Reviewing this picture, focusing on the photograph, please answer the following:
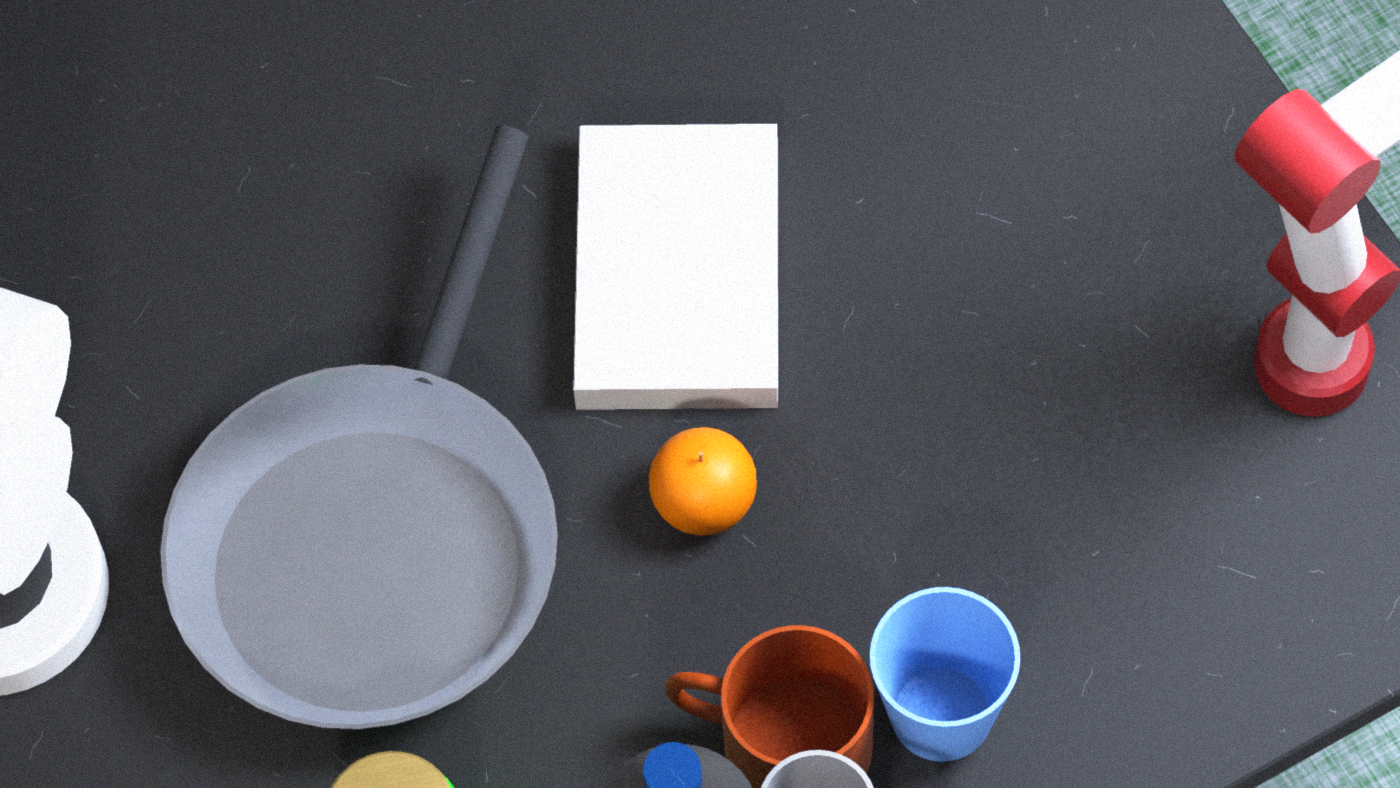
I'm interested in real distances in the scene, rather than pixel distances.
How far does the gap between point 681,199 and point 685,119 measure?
81 mm

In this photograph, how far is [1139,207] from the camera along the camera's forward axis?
101.72 inches

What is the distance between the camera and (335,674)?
96.74 inches

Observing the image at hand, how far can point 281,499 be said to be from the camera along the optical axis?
2509 mm

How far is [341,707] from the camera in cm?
244.8

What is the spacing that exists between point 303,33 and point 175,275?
0.192 metres

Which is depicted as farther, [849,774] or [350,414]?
[350,414]

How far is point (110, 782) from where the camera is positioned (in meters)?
2.436

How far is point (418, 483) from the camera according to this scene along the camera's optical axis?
2.511 metres

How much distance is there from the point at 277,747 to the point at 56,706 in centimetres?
13.8

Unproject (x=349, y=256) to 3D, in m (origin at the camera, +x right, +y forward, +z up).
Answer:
(-0.223, 2.586, 0.088)

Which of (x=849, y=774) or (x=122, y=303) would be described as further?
(x=122, y=303)

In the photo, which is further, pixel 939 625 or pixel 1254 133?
pixel 939 625

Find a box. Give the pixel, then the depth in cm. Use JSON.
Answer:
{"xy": [677, 267], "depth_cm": 254.1}

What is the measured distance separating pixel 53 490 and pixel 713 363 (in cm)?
42.0

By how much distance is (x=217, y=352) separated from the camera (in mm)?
2559

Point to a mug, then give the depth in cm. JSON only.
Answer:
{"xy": [786, 700], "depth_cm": 244.1}

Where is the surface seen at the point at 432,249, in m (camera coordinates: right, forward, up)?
(-0.170, 2.586, 0.092)

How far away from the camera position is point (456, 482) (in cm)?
251.0
